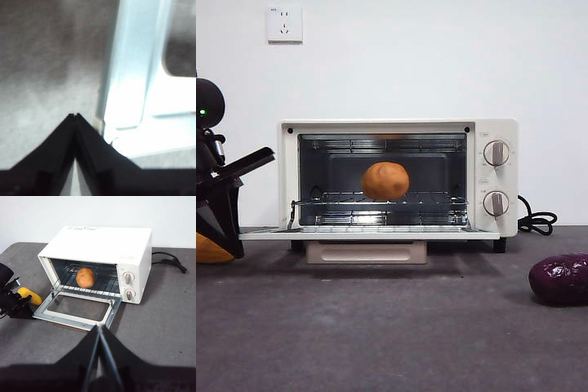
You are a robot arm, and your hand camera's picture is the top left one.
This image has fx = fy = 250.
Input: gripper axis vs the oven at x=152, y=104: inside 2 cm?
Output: Nope.
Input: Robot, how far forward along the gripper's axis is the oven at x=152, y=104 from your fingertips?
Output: It's 0.8 in.
